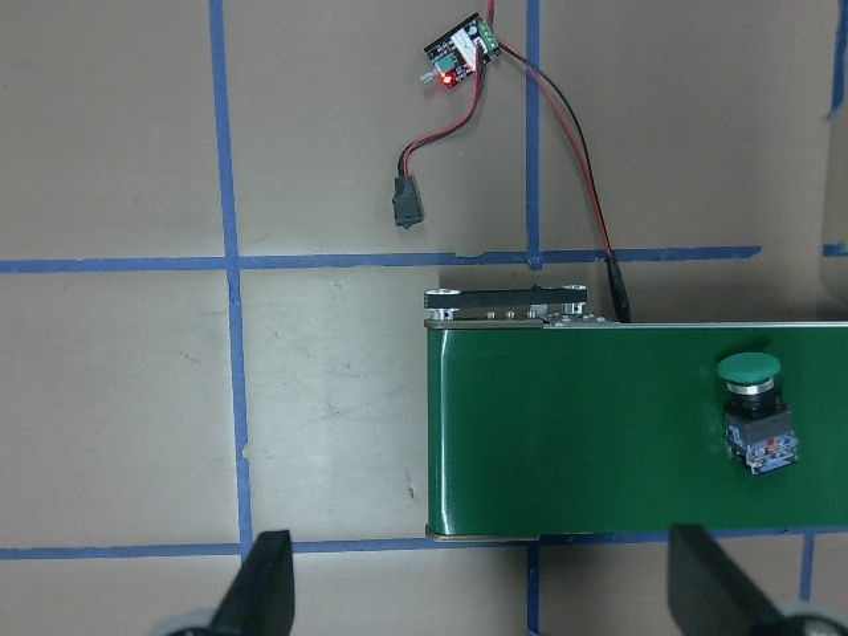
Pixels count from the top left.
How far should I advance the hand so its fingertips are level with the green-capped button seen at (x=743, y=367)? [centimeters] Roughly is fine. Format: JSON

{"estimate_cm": 26}

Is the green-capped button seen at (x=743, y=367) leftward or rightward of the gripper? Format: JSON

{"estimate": "right"}

